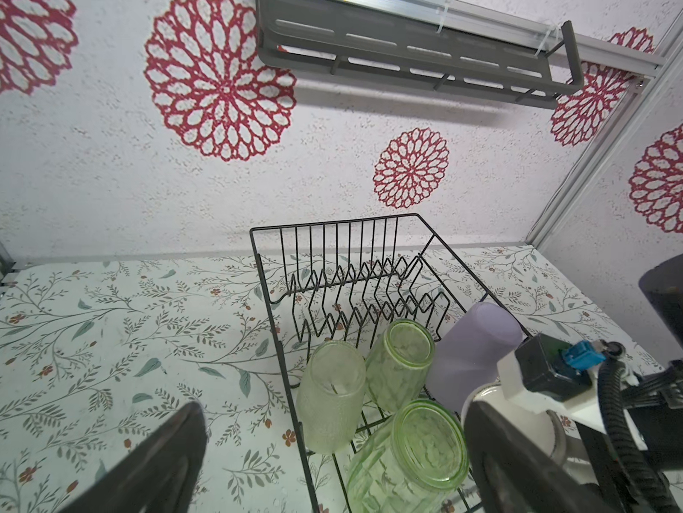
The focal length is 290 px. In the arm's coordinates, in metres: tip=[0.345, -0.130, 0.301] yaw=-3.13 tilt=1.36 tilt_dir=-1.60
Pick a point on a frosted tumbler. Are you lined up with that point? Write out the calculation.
Frosted tumbler: at (330, 390)
Where the gripper would land, going straight down: below the picture
Gap right in the picture ≈ 0.023 m
Gap up in the picture ≈ 0.091 m
Picture right, in the arm's axes = (cos(yaw), sin(yaw)) = (cos(-3.13), sin(-3.13)) = (-1.000, -0.012)
Picture up, in the arm's axes = (-sin(yaw), cos(yaw)) = (0.012, -1.000)
Move = gap right × picture right + gap up × picture up = 0.023 × (-1.000, -0.012) + 0.091 × (0.012, -1.000) = (-0.022, -0.091) m
New position = tip + move = (0.345, -0.130) + (-0.022, -0.091) = (0.323, -0.221) m
Length of the move = √((-0.022)² + (-0.091)²) = 0.094 m
Lined up (within 0.02 m)? 0.094 ≥ 0.02, so no
